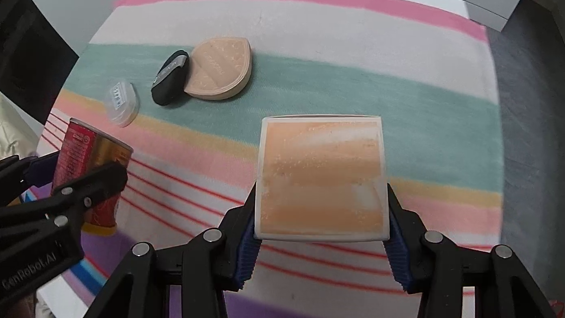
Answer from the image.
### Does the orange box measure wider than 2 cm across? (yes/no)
Yes.

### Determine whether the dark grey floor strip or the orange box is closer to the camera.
The orange box.

